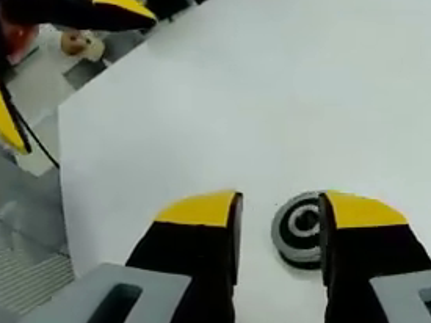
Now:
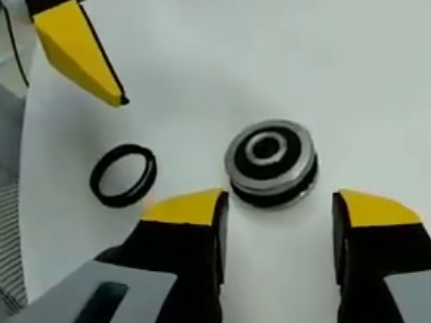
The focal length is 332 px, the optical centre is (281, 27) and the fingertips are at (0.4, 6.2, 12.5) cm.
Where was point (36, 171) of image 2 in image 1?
[83, 241]
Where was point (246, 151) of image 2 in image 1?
[289, 223]
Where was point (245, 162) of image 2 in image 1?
[289, 234]
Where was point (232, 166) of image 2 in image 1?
[277, 236]
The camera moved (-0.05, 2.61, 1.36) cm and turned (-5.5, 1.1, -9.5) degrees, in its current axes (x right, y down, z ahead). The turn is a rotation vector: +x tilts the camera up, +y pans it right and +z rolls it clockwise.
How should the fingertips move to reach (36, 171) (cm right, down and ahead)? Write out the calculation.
Same point in image 1: (83, 241)
Lens distortion: too large to triangulate
Depth by eye ≈ 17.6 cm
Right of the camera ≈ -17.8 cm
Down from the camera ≈ 10.5 cm
Offset = (right, down, depth) - fingertips = (-17.8, 10.5, 17.6) - (0.4, 6.2, 12.5) = (-18.2, 4.3, 5.1) cm
Would the fingertips close on that exact spot? no
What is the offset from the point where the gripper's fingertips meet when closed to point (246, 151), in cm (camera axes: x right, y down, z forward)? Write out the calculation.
Same point in image 1: (289, 223)
Lens distortion: too large to triangulate
Depth by eye ≈ 14.4 cm
Right of the camera ≈ -1.6 cm
Down from the camera ≈ 5.7 cm
Offset = (right, down, depth) - fingertips = (-1.6, 5.7, 14.4) - (0.4, 6.2, 12.5) = (-2.0, -0.5, 1.9) cm
Would the fingertips close on that exact spot? no
